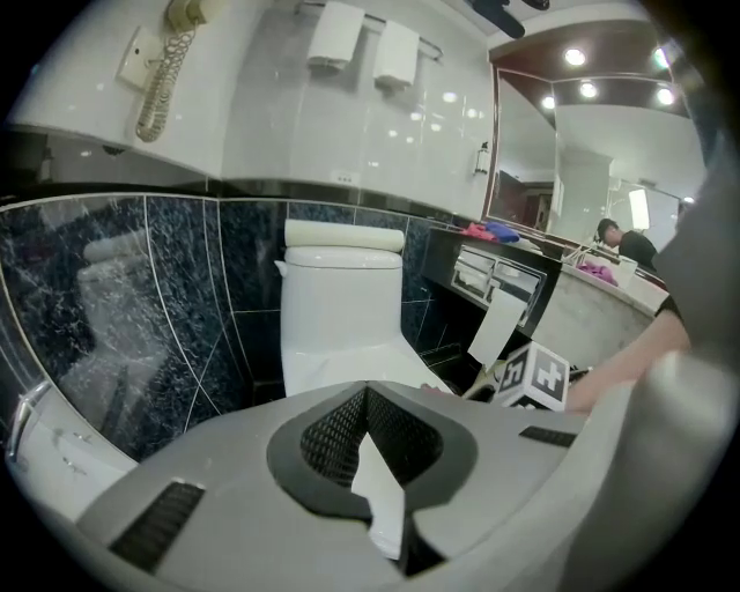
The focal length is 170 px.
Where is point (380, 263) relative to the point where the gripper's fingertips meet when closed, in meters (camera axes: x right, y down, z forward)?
(0.032, -0.142, 0.383)

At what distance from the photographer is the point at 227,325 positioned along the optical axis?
0.514 metres

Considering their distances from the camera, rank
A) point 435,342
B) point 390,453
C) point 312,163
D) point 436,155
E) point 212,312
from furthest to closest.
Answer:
point 435,342, point 436,155, point 312,163, point 212,312, point 390,453

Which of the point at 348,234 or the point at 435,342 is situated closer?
the point at 348,234

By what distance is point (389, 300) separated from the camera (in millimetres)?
551

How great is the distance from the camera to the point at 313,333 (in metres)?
0.495

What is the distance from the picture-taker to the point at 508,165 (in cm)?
66.2

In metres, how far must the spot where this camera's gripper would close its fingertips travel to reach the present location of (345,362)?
0.399

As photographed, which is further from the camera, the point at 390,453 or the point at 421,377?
the point at 421,377

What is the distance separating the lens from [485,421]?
0.176ft

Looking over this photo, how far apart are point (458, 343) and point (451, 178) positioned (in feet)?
3.726

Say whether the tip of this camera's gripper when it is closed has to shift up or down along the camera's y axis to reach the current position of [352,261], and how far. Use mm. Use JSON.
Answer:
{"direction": "up", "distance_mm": 139}

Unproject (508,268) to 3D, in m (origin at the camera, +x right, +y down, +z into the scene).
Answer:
(0.420, -0.075, 0.436)

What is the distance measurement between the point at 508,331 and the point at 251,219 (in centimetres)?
85.5

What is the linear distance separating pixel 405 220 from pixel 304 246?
1.353 feet

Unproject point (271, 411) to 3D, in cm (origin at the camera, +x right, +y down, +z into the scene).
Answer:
(-4.5, 5.5, 6.7)

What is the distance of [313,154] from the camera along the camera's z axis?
457 millimetres

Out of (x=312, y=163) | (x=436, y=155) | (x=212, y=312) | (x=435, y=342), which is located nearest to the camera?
(x=212, y=312)

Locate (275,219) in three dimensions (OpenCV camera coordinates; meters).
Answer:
(-0.295, -0.243, 0.506)

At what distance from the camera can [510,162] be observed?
25.53 inches

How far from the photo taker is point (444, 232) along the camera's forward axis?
661 mm

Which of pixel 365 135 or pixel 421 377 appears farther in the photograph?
pixel 365 135

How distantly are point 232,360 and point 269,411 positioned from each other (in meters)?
0.669

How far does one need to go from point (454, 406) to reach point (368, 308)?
0.454m

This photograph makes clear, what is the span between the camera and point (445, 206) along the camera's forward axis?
0.708 m

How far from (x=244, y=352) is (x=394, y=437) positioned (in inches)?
32.29

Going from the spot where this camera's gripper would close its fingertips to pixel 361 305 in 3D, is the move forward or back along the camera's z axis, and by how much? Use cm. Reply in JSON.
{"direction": "forward", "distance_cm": 39.9}
